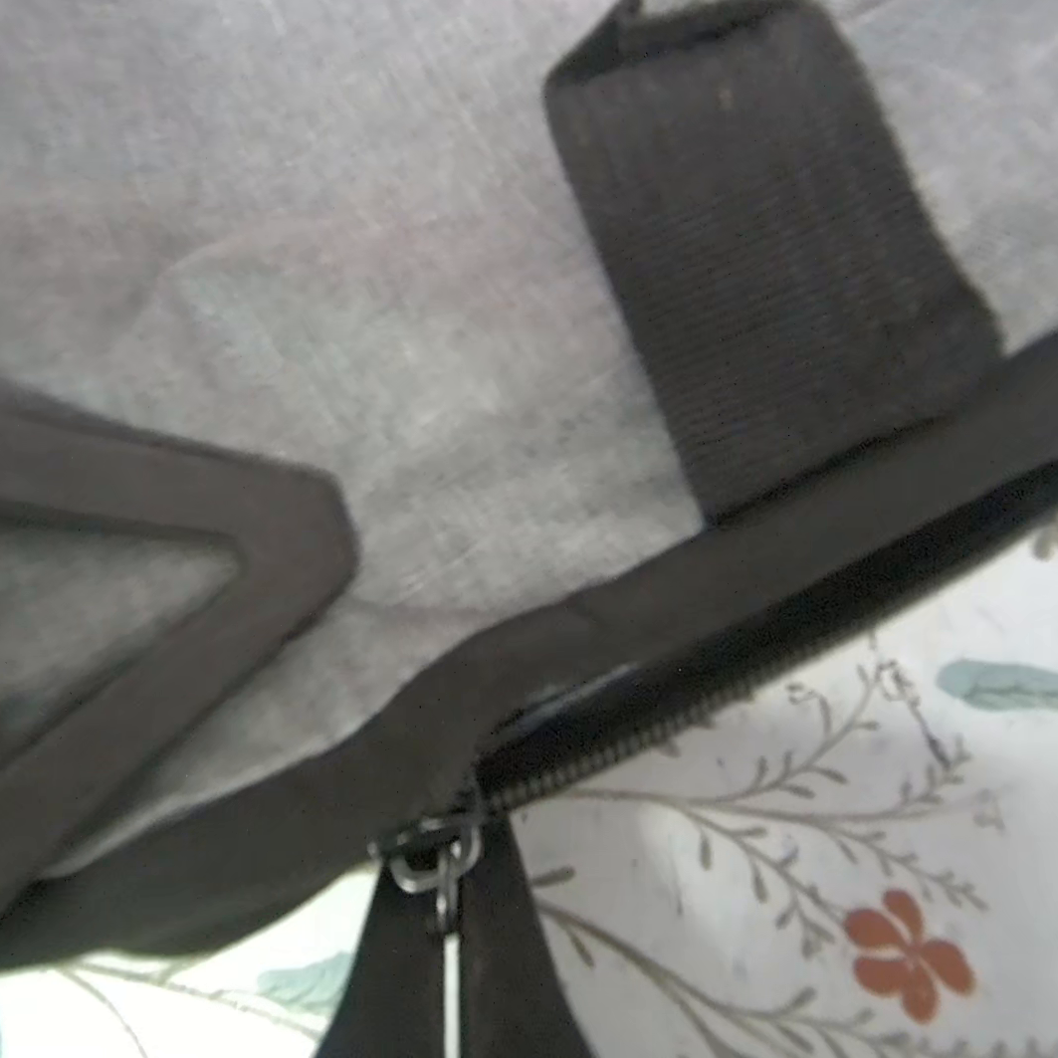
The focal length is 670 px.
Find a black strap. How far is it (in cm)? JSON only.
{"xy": [815, 333], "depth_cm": 7.9}
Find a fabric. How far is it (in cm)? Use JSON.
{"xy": [158, 164], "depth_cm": 8.0}
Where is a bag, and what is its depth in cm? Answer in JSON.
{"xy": [252, 251], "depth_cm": 7.7}
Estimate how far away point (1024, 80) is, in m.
0.076
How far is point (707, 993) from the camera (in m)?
0.096
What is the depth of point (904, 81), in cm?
7.7
